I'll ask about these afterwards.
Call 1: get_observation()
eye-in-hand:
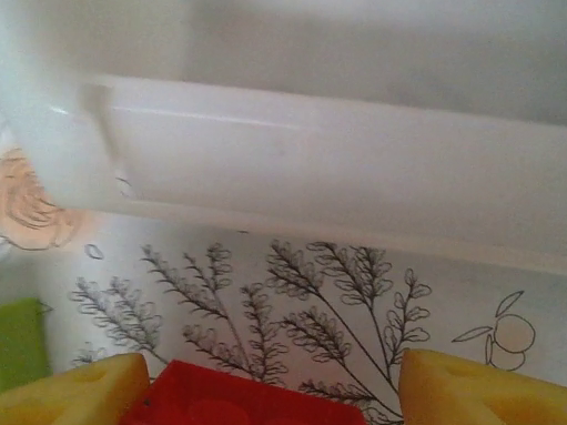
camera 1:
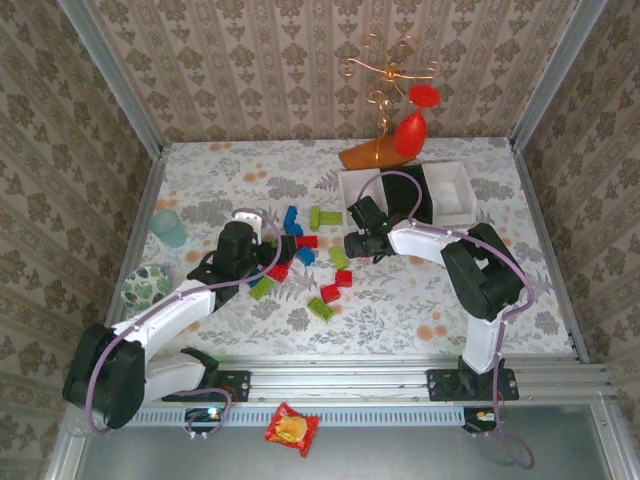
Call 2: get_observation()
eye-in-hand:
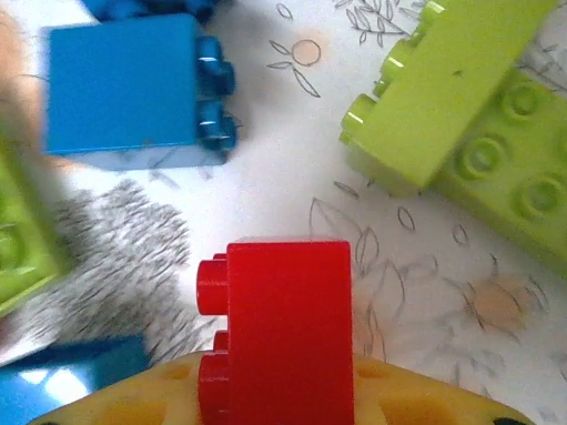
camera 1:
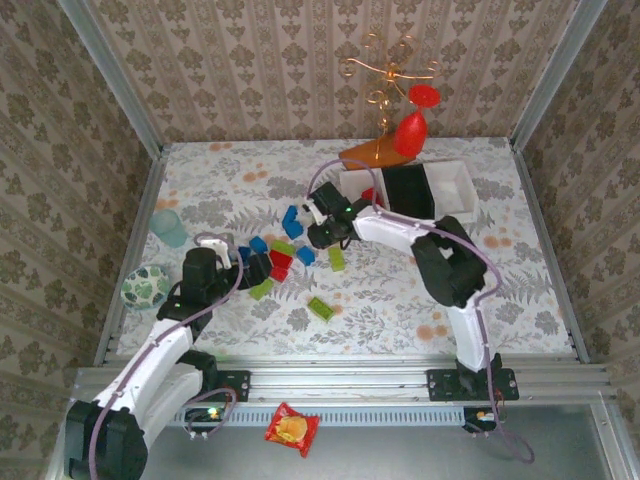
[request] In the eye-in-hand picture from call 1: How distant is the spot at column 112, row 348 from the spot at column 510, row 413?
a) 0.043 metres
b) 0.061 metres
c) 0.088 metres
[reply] c
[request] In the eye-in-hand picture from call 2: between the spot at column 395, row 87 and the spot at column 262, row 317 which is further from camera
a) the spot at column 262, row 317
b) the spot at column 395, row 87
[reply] b
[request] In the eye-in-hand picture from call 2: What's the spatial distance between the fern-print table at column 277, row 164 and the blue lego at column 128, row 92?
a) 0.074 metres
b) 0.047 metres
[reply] b
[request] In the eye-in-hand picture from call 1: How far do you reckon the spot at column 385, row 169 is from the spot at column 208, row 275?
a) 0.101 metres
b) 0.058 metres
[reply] b
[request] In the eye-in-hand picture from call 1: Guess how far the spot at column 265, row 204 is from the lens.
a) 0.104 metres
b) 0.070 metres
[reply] b
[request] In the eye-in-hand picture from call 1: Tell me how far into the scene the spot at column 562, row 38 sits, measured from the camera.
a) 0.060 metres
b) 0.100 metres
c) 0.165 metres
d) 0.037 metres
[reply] b
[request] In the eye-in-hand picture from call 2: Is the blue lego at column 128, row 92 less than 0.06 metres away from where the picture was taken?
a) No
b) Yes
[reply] a
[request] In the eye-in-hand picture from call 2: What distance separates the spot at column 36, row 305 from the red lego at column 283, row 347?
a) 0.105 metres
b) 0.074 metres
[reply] a
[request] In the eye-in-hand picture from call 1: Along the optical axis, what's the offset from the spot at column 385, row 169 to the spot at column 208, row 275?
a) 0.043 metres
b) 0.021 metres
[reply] a
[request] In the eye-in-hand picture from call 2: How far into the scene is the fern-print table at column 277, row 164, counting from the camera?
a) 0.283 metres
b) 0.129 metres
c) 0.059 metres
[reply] b
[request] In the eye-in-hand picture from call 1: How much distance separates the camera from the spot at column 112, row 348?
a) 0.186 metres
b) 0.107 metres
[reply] b
